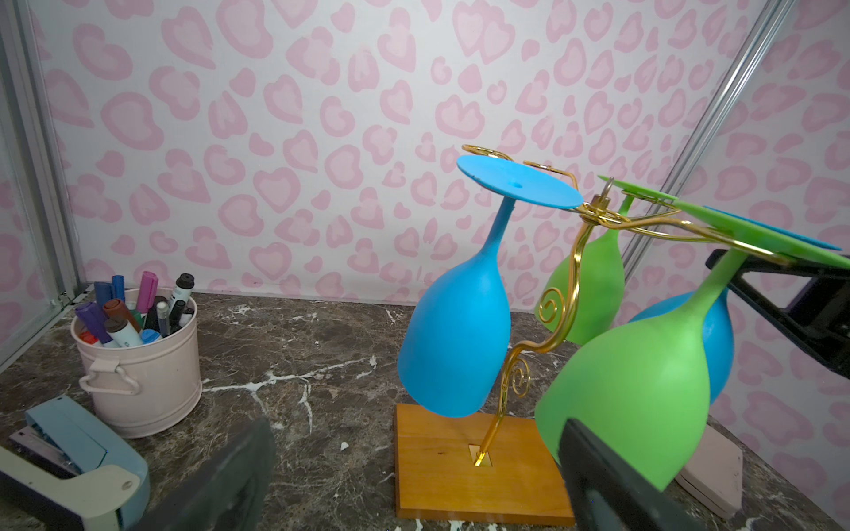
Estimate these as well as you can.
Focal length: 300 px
Prompt: lateral delta fingertips to the blue-and-cream stapler
[1] 252 millimeters to the left
[2] 252 millimeters to the right
Response: [1]

Prompt: Quick check: fingertips to the blue-and-cream stapler, along the approach axis, how far?
[1] 197 millimeters
[2] 317 millimeters
[3] 122 millimeters
[4] 76 millimeters
Response: [4]

Prompt: Am I supposed to move up or down in my camera frame to point at the blue-and-cream stapler?
[1] down
[2] up
Response: [1]

